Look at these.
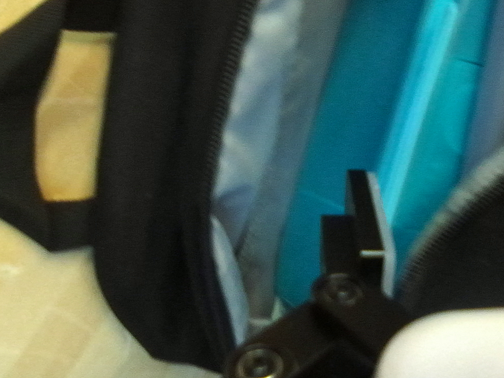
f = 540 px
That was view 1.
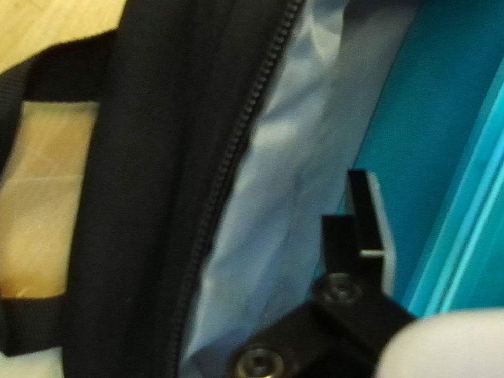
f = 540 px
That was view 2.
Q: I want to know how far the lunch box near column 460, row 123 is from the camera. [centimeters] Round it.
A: Roughly 20 cm.
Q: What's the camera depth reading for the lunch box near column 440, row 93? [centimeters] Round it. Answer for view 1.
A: 25 cm or so.
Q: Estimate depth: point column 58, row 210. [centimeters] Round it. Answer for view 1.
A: 25 cm.
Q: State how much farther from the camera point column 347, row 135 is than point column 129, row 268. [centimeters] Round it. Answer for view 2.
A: That's about 4 cm.
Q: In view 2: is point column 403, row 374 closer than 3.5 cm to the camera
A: no
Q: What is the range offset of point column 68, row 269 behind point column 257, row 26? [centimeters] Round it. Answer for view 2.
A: It's 8 cm farther away.
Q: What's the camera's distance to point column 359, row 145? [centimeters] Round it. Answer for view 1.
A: The depth is 27 cm.
